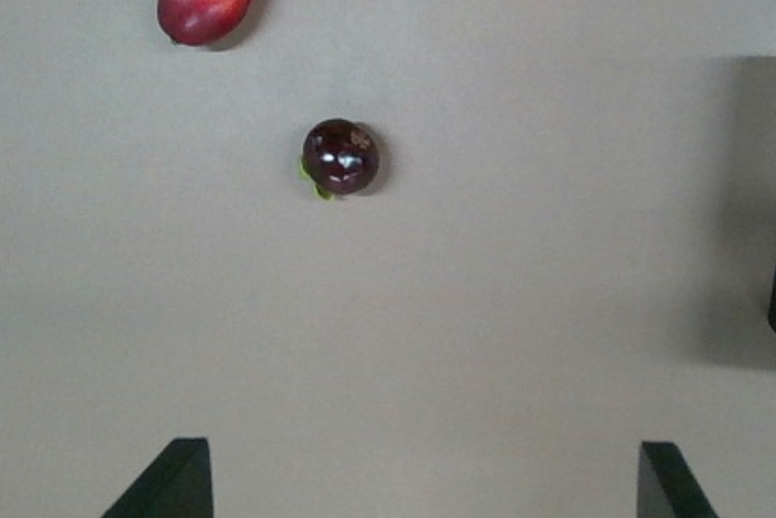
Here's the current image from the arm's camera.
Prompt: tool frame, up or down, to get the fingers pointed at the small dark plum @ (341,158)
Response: Up.

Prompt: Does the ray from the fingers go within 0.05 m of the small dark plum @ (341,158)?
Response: No.

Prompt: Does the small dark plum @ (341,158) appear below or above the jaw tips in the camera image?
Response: Above.

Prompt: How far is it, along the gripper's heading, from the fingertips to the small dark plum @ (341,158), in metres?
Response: Approximately 0.400 m.

